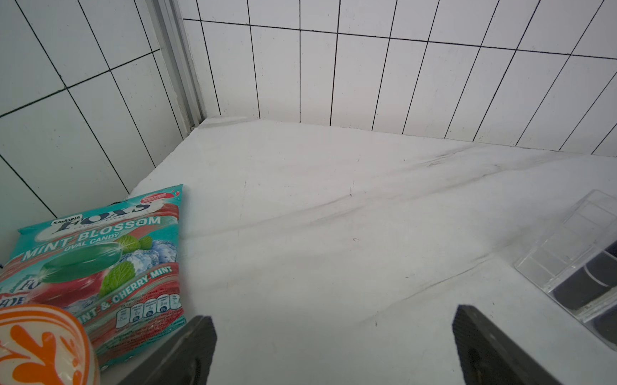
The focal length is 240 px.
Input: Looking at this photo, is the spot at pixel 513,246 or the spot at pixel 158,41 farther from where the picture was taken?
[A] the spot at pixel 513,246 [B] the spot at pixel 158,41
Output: B
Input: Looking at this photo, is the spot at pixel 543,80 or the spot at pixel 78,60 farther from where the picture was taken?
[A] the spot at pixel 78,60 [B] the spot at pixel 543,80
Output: B
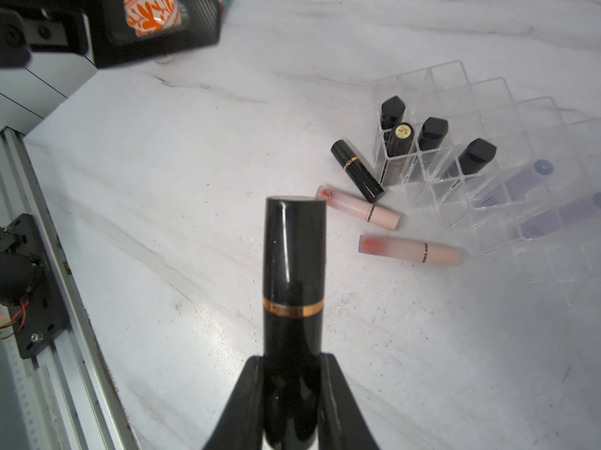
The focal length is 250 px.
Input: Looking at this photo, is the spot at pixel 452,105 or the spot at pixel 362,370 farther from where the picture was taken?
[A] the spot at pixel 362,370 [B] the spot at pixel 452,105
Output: B
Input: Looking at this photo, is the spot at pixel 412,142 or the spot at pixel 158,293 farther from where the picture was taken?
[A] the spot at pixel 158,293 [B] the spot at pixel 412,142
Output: A
